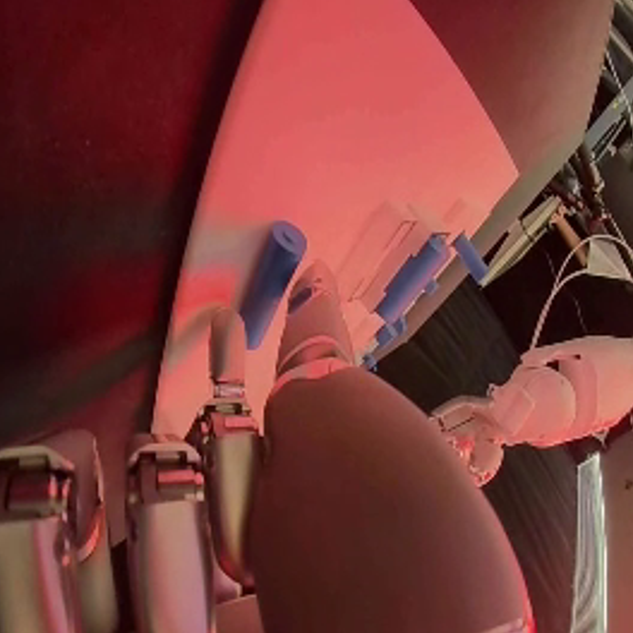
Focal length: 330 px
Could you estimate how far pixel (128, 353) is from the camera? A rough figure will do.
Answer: roughly 4 inches
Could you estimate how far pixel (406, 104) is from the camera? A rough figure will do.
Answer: roughly 5 inches
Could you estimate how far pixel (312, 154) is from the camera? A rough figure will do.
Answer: roughly 4 inches
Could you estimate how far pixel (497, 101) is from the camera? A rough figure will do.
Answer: roughly 7 inches
